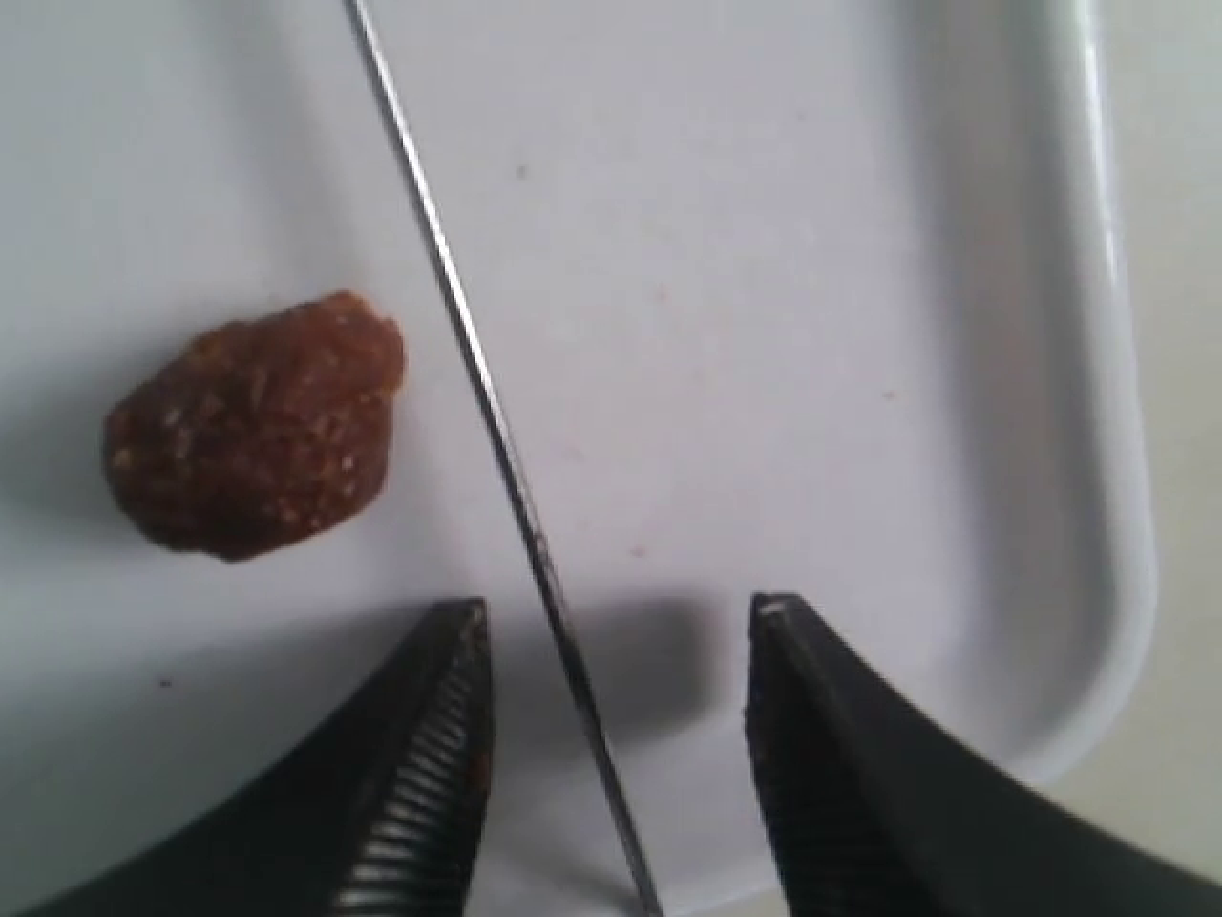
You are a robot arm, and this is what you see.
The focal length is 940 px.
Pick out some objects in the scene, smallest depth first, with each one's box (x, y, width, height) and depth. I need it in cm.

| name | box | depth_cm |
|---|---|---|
| brown lump | [103, 292, 302, 270] | 9.0 |
| white plastic tray | [0, 0, 1155, 915] | 11.5 |

